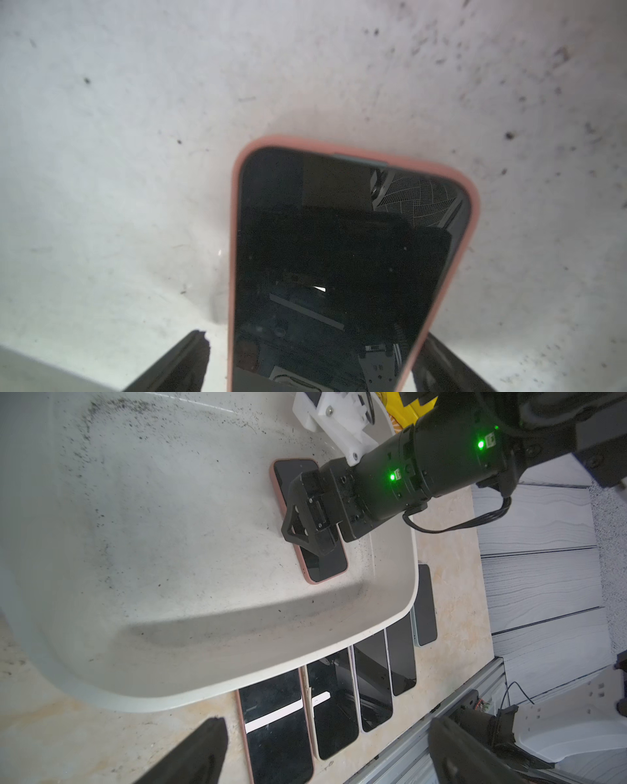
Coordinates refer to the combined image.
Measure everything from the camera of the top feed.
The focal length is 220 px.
what's the side-to-side gap from the fingers to the phone near column 338, row 255
0.4 inches right.
As the gripper's camera sees it, which way, up or down, to aim at the phone near column 338, row 255?
Up.
At what distance from the camera does the phone near column 338, row 255 appear?
Approximately 3.1 inches.
